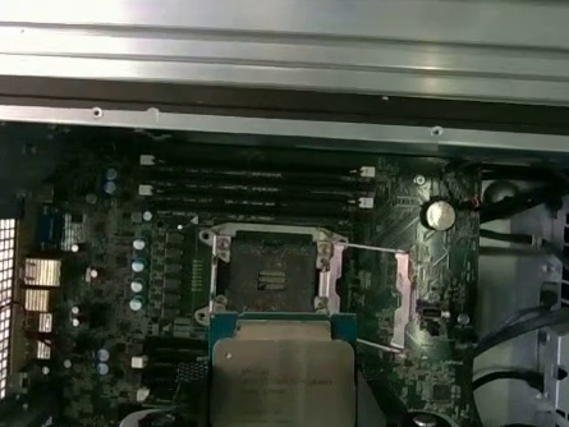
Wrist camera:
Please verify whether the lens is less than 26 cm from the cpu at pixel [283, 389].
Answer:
yes
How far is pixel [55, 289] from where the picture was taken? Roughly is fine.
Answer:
33 cm, roughly.
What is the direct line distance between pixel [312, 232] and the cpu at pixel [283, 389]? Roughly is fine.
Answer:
My estimate is 20 cm.
